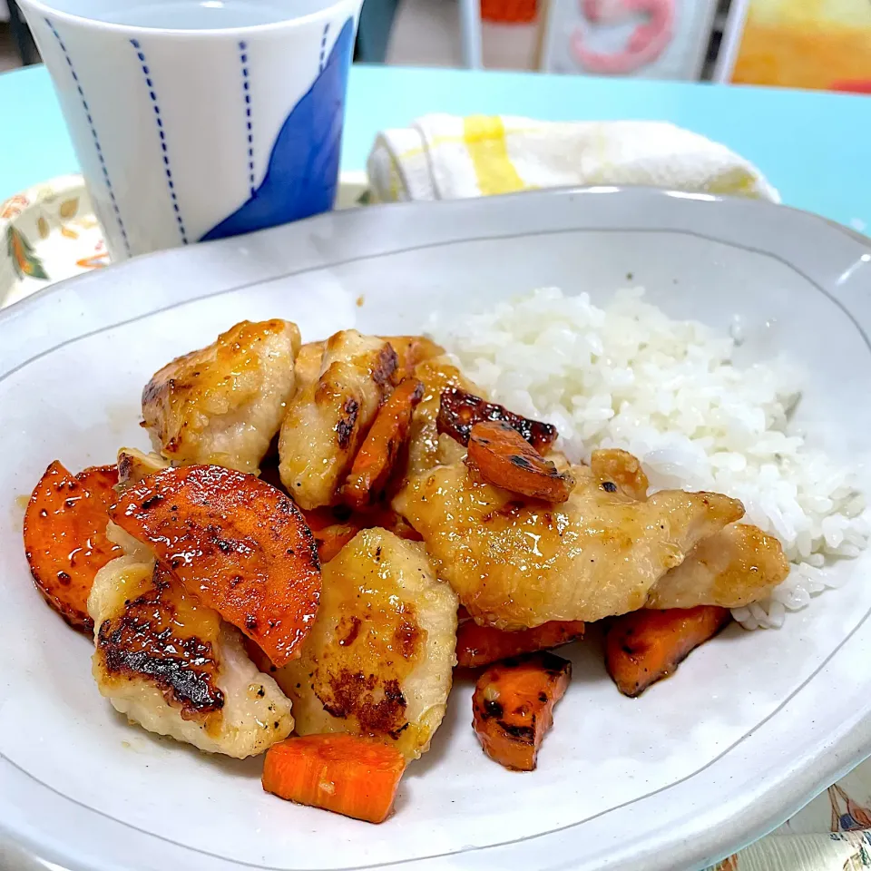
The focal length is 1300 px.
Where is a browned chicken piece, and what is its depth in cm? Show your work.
Pixel: (553, 544)
Edge pixels: (425, 542), (738, 517)
Size in the image = sqrt((738 - 425)**2 + (542 - 517)**2) = 314 px
Physical size ~ 7.4 cm
Depth = focal length * physical size / size in the image = 1300 * 7.4 / 314 = 30.6 cm
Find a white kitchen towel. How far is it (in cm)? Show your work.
Pixel: (552, 158)
Edge pixels: (370, 154), (762, 176)
Size in the image = sqrt((762 - 370)**2 + (176 - 154)**2) = 393 px
Physical size ~ 14.1 cm
Depth = focal length * physical size / size in the image = 1300 * 14.1 / 393 = 46.6 cm
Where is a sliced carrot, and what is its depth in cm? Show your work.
Pixel: (231, 549)
Edge pixels: (148, 476), (313, 620)
Size in the image = sqrt((313 - 148)**2 + (620 - 476)**2) = 219 px
Physical size ~ 5.0 cm
Depth = focal length * physical size / size in the image = 1300 * 5.0 / 219 = 29.7 cm
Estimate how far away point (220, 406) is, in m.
0.32
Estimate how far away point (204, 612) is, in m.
0.29
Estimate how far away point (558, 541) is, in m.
0.30
